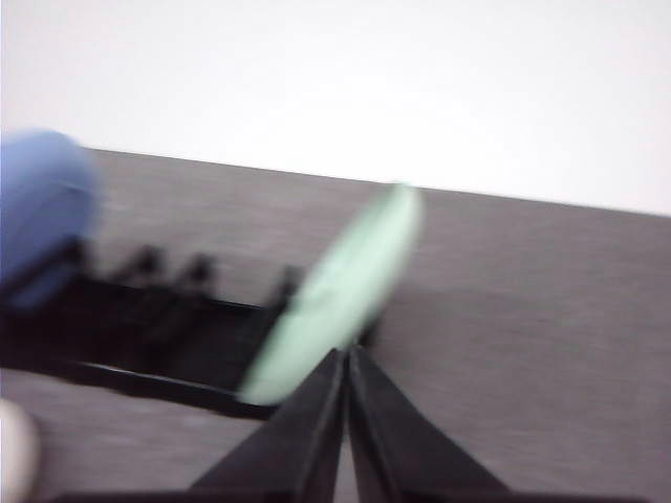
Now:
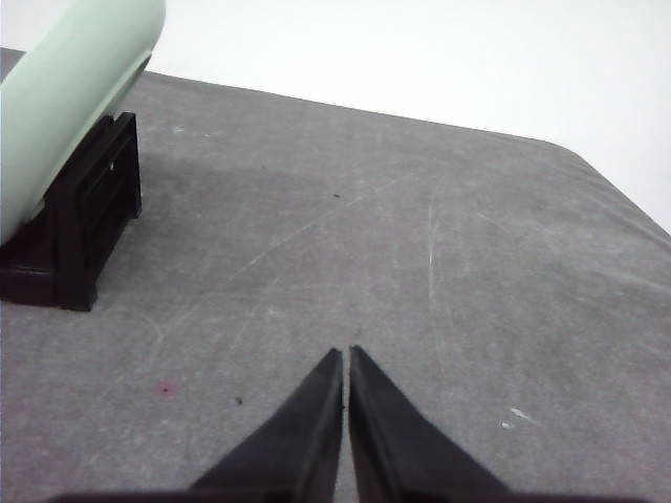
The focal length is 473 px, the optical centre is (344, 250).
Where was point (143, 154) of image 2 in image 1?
hidden
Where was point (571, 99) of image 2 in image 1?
out of view
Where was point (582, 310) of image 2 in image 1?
out of view
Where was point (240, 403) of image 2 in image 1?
out of view
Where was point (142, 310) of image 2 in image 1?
hidden
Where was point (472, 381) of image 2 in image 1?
out of view
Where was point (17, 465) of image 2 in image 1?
out of view
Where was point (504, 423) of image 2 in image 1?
out of view
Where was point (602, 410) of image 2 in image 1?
out of view
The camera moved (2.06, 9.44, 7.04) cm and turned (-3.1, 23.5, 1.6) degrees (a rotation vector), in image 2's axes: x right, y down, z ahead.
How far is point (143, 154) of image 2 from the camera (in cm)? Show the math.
Same point in image 1: hidden, so can't triangulate
Depth by eye ≈ 44.9 cm
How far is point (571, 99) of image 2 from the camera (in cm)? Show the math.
Same point in image 1: out of view, so can't triangulate
Depth by eye ≈ 69.5 cm
